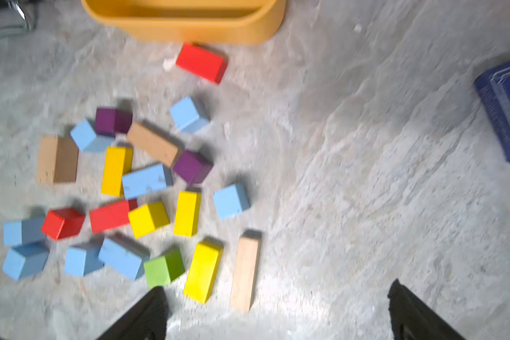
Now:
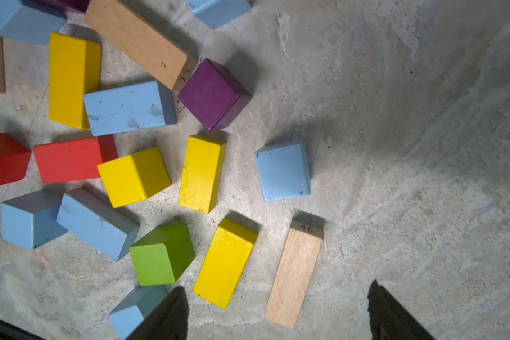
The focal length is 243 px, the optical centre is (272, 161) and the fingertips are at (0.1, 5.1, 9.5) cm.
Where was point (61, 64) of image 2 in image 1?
[111, 162]
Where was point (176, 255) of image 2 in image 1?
[172, 268]
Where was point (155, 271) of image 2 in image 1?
[159, 281]
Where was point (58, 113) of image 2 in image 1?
[106, 189]
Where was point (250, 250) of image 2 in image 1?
[217, 258]
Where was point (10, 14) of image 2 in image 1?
[90, 141]
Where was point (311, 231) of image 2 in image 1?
[251, 238]
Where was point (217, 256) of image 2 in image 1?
[197, 264]
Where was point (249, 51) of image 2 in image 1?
[210, 142]
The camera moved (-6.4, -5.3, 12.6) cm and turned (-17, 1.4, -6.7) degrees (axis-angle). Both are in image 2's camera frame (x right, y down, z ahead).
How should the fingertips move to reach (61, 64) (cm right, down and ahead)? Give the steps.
Match in image 1: (111, 162)
Lens distortion: small
Without the rotation = (111, 162) rotated by (17, -1.4, 6.7) degrees = (98, 66)
Shift in x = 98 − 61 = 37 px
Pixels from centre = 98 − 272 = -174 px
Depth = (focal length × move right − pixels from centre × move ahead) ÷ shift = (243 × (-6.4) − (-174) × 12.6) ÷ 37 = (-1555.2 − (-2192.4)) ÷ 37 = 637.2 ÷ 37 = 17.2 cm
Right of the camera ≈ -15.1 cm
Down from the camera ≈ -6.4 cm
From the fingertips = (right, down, depth) − fingertips = (-15.1, -6.4, 17.2) − (0.1, 5.1, 9.5) = (-15.2, -11.5, 7.7) cm
Between the fingers? no
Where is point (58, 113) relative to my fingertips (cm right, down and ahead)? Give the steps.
Match in image 1: (106, 189)
Lens distortion: small
Without the rotation = (106, 189) rotated by (17, -1.4, 6.7) degrees = (95, 95)
Shift in x = 95 − 58 = 37 px
Pixels from centre = 95 − 272 = -177 px
Depth = (focal length × move right − pixels from centre × move ahead) ÷ shift = (243 × (-6.4) − (-177) × 12.6) ÷ 37 = (-1555.2 − (-2230.2)) ÷ 37 = 675 ÷ 37 = 18.2 cm
Right of the camera ≈ -16.1 cm
Down from the camera ≈ -3.3 cm
From the fingertips = (right, down, depth) − fingertips = (-16.1, -3.3, 18.2) − (0.1, 5.1, 9.5) = (-16.2, -8.4, 8.7) cm
Between the fingers? no
